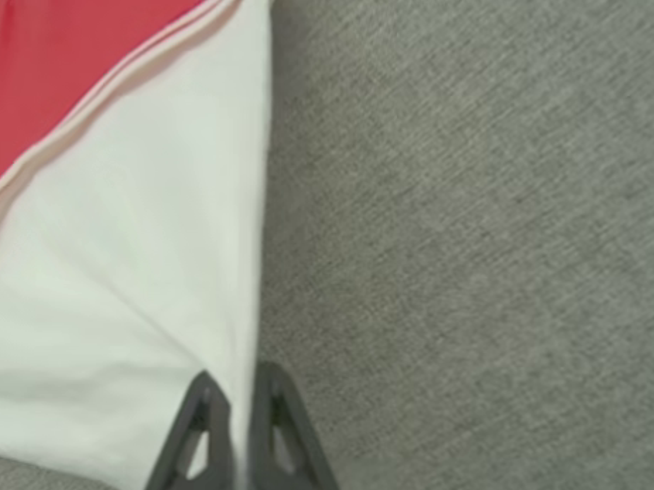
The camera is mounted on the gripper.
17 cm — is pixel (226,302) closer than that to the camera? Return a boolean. True
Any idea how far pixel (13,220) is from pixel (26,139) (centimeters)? 3.2 cm.
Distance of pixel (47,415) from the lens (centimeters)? 14.8 cm.
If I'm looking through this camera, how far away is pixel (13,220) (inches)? 6.7 in.
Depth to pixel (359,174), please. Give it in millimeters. 157 mm.
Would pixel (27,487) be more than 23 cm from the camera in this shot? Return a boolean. False
